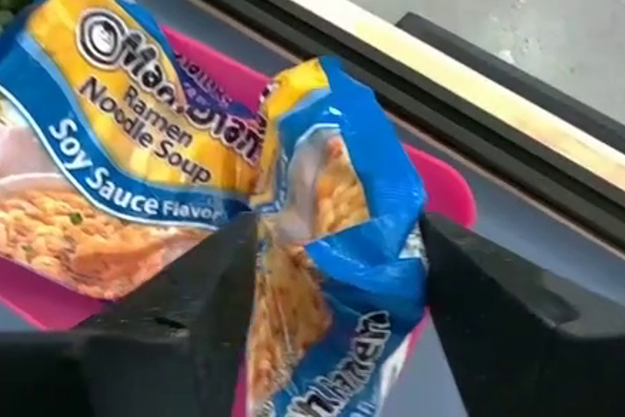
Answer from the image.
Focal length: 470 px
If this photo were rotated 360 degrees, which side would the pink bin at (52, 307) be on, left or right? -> Left
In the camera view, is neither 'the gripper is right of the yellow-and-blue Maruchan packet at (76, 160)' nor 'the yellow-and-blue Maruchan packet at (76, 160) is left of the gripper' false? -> Yes
